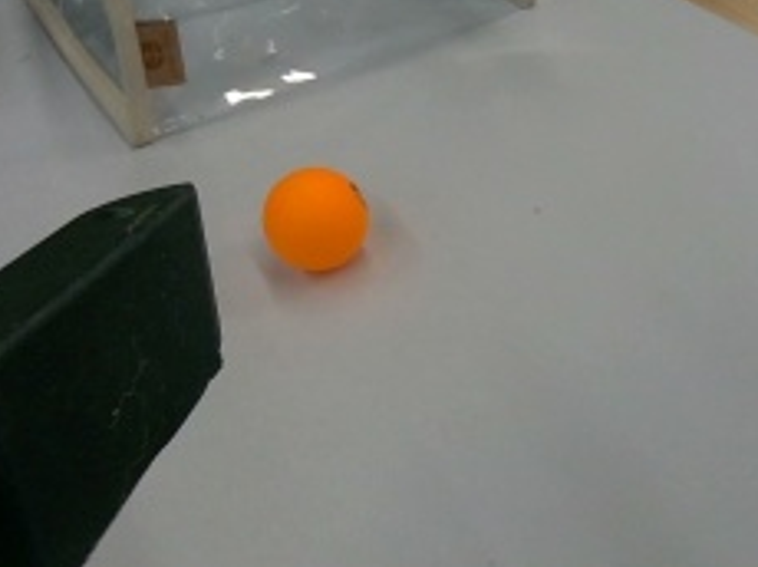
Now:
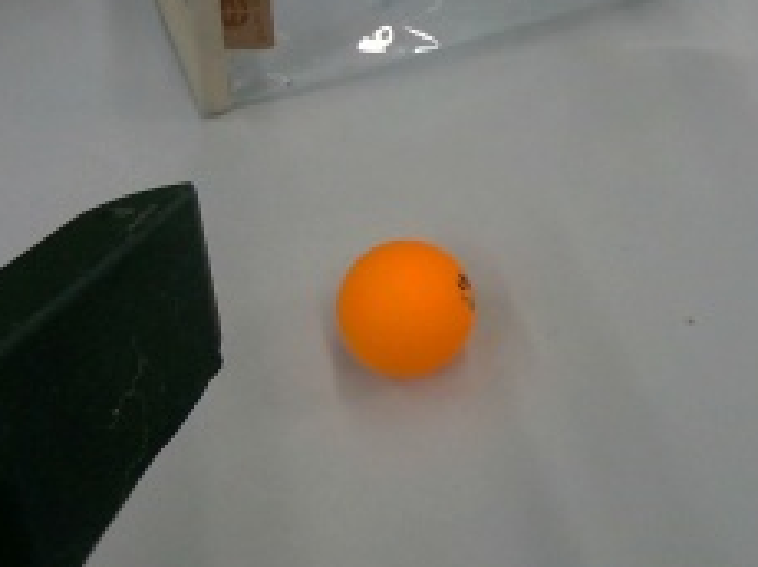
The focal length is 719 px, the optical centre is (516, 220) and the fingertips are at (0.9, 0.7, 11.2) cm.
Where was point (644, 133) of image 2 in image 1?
[486, 107]
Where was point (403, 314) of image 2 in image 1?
[314, 211]
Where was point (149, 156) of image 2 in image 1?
[92, 181]
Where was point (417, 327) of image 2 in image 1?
[325, 221]
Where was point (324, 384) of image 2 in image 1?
[261, 292]
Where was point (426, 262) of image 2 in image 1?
[325, 176]
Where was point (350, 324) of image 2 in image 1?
[275, 229]
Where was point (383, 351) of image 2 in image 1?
[302, 244]
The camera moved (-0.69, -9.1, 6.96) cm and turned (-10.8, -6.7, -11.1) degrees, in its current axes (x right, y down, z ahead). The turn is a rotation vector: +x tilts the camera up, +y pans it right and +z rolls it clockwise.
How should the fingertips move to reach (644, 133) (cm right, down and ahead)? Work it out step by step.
Match in image 1: (486, 107)
Lens distortion: small
Corrected for the turn = (486, 107) rotated by (10.8, 6.7, 11.1) degrees = (608, -33)
Disparity in y = -33 - 133 = -166 px
Pixels from centre = -33 - 220 = -253 px
Depth = (focal length * move down - pixels from centre * move ahead) / disparity = (719 * (-9.1) - (-253) * 6.96) / (-166) = (-6542.9 - (-1760.88)) / (-166) = -4782.02 / (-166) = 28.8 cm
Right of the camera = (x - centre x) * depth / focal length = (644 - 516) * 28.8 / 719 = 5.1 cm
Down from the camera = (y - centre y) * depth / focal length = (133 - 220) * 28.8 / 719 = -3.5 cm
From the fingertips = (right, down, depth) - fingertips = (5.1, -3.5, 28.8) - (0.9, 0.7, 11.2) = (4.2, -4.2, 17.6) cm
Between the fingers? no
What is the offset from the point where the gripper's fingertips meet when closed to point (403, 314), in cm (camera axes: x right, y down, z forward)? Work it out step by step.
Match in image 1: (314, 211)
Lens distortion: small
Corrected for the turn = (314, 211) rotated by (10.8, 6.7, 11.1) degrees = (417, 45)
Disparity in y = 45 - 314 = -269 px
Pixels from centre = 45 - 220 = -175 px
Depth = (focal length * move down - pixels from centre * move ahead) / disparity = (719 * (-9.1) - (-175) * 6.96) / (-269) = (-6542.9 - (-1218)) / (-269) = -5324.9 / (-269) = 19.8 cm
Right of the camera = (x - centre x) * depth / focal length = (403 - 516) * 19.8 / 719 = -3.1 cm
Down from the camera = (y - centre y) * depth / focal length = (314 - 220) * 19.8 / 719 = 2.6 cm
From the fingertips = (right, down, depth) - fingertips = (-3.1, 2.6, 19.8) - (0.9, 0.7, 11.2) = (-4.0, 1.9, 8.6) cm
Between the fingers? no
